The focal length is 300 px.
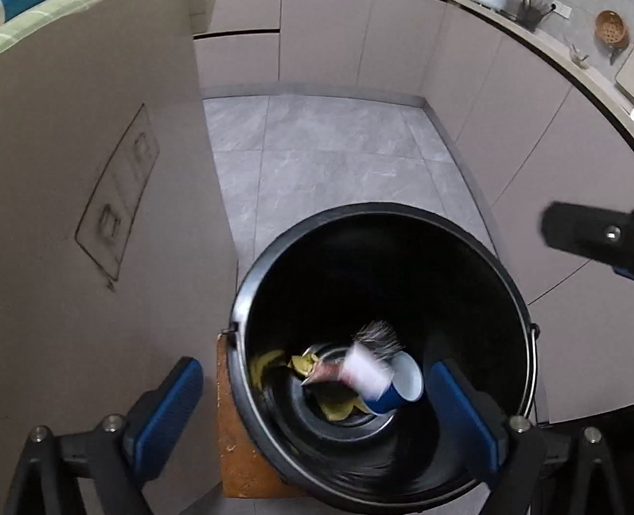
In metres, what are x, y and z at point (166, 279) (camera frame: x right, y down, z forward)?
(-0.198, 0.026, 0.352)

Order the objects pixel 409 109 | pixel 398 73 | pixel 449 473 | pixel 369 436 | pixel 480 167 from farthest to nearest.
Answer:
pixel 409 109
pixel 398 73
pixel 480 167
pixel 369 436
pixel 449 473

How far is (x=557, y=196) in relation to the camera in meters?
0.697

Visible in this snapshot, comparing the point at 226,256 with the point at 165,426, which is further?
the point at 226,256

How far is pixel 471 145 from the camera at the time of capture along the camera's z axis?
3.816ft

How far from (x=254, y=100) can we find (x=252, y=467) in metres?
1.699

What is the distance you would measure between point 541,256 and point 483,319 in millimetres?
818

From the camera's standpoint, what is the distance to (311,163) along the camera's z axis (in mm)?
1243

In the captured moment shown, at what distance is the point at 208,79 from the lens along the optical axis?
1390 mm

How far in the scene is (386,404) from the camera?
325 mm

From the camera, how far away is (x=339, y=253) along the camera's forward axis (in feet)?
0.905

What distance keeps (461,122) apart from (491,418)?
58.57 inches

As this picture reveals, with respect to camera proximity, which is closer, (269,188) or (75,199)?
(75,199)

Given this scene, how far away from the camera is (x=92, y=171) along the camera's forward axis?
18.2 centimetres

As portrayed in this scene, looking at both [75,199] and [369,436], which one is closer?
[75,199]

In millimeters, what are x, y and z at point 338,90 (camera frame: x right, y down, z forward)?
(129, -975, 1527)

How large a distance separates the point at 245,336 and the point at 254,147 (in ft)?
4.122

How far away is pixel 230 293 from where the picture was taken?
801 millimetres

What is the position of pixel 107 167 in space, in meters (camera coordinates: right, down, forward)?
(-0.184, -0.084, 0.206)

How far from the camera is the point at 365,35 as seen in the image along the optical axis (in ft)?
3.966

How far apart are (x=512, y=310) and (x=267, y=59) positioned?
5.357ft

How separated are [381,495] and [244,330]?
139 mm

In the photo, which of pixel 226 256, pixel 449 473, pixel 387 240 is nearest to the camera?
pixel 449 473
